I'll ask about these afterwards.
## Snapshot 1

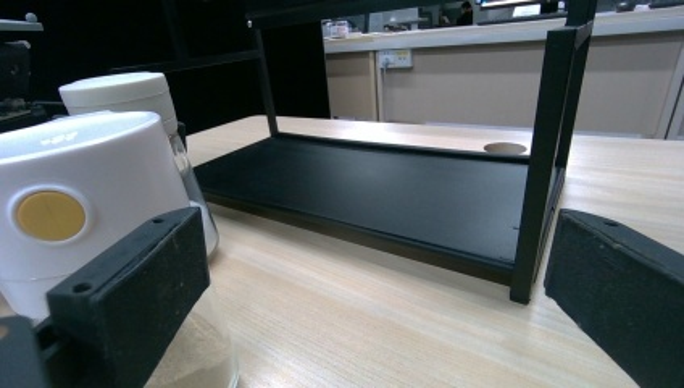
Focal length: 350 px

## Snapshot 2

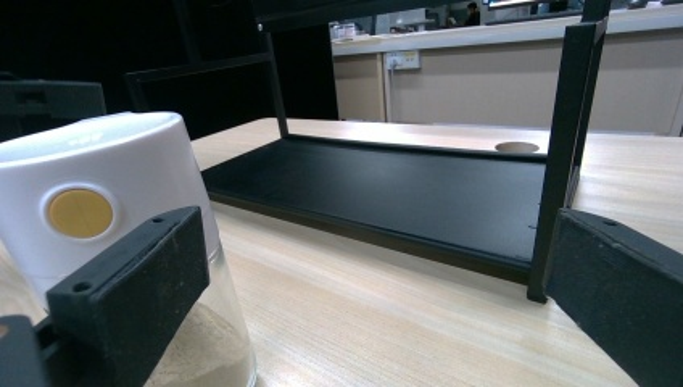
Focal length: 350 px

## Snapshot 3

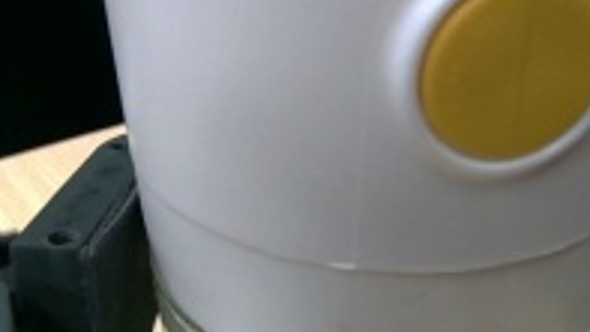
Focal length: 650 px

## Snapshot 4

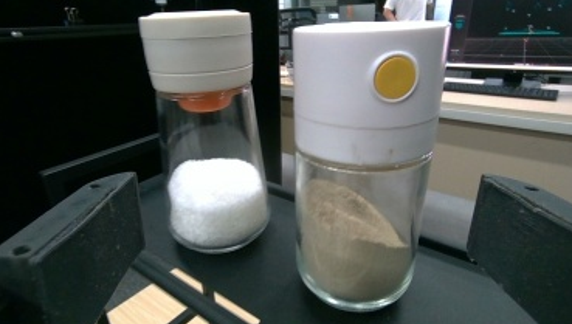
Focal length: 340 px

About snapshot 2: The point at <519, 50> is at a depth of 1.146m.
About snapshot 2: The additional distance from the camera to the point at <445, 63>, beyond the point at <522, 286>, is 1.119m.
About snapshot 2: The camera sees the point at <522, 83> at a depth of 1.181m.
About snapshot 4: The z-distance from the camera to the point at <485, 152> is 1.406m.
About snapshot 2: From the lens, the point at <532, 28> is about 1.099m away.
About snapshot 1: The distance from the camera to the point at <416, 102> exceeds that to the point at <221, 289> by 1.209m.
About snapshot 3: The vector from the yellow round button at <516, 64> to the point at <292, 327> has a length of 0.034m.
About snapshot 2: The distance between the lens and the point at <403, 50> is 1.347m.
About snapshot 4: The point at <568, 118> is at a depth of 1.214m.
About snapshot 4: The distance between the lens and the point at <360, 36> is 0.127m.
